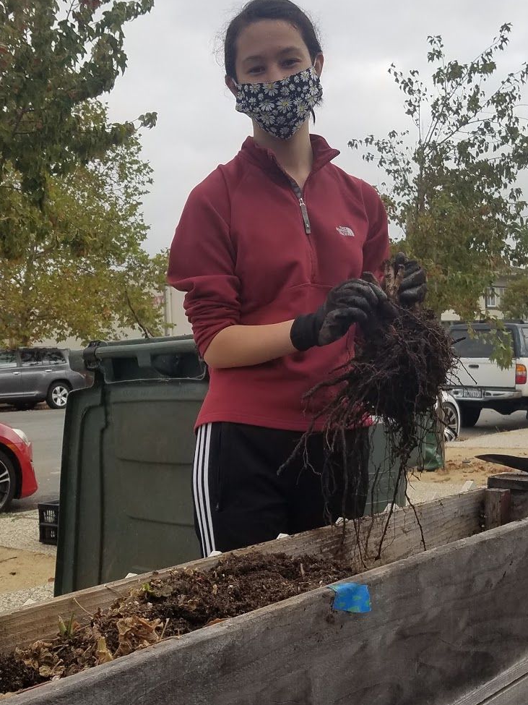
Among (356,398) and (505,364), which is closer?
(356,398)

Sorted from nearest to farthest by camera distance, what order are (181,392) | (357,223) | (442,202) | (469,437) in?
(357,223)
(181,392)
(442,202)
(469,437)

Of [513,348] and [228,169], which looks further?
[513,348]

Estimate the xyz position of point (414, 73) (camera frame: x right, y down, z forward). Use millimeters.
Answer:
(2082, -3857, 12645)

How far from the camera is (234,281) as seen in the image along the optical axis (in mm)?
2259

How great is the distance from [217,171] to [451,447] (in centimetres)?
1027

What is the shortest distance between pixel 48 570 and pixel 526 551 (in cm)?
504

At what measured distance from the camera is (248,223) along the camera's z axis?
2263 mm

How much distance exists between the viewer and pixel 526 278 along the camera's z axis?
511 inches

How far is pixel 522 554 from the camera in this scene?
2.04 metres

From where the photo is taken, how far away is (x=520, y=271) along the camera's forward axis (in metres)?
12.5

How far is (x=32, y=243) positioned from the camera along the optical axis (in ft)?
24.2

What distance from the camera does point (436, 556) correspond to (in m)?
1.75

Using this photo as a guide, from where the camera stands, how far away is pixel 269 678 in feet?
4.56

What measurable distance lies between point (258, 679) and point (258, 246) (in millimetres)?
1159

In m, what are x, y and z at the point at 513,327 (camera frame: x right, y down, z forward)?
(4.17, -0.41, 15.13)

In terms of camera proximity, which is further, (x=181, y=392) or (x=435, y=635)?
(x=181, y=392)

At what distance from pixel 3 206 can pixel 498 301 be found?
38.5 feet

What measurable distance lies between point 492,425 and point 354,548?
47.7 feet

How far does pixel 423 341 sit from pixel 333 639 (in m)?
0.79

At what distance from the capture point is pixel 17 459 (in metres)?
8.92

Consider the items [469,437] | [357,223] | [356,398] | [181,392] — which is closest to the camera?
[356,398]

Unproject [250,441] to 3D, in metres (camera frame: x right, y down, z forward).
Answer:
(-0.03, 0.22, 2.24)
